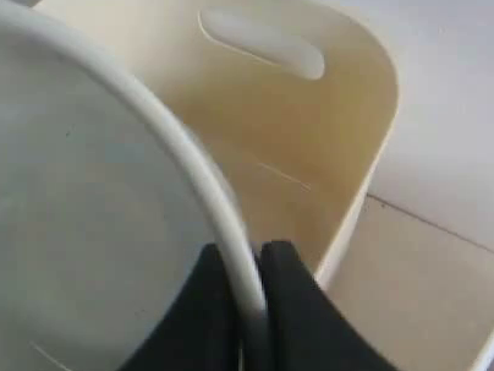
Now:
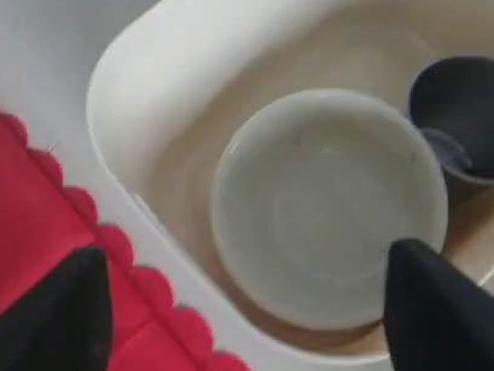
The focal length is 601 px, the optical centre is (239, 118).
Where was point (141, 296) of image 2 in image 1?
out of view
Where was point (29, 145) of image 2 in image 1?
out of view
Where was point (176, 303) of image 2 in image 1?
out of view
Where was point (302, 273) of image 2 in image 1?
out of view
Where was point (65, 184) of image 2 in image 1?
out of view
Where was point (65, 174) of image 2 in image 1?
out of view
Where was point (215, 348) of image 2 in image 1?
out of view
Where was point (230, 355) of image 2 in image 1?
out of view
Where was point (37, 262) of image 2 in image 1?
out of view
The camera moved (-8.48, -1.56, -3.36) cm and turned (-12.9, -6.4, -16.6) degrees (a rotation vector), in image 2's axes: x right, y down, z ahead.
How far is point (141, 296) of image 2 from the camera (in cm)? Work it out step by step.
In image 1: out of view, so can't triangulate
Estimated depth: about 36.0 cm
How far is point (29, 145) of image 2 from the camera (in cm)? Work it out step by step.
In image 1: out of view, so can't triangulate
Estimated depth: about 40.6 cm
